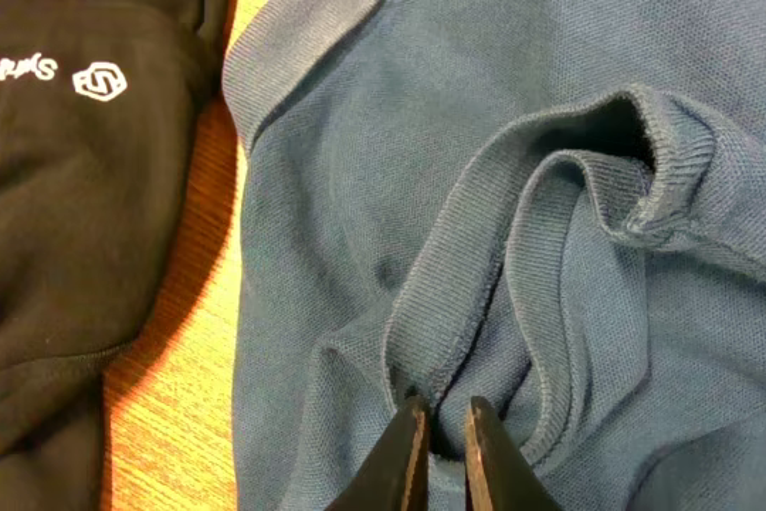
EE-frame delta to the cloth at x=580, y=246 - Right 3 centimetres, up 2 centimetres, forward 4 centimetres
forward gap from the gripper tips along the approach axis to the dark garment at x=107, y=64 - 13 centimetres
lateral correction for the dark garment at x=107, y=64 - Left
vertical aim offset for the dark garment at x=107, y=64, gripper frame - Up 6 centimetres
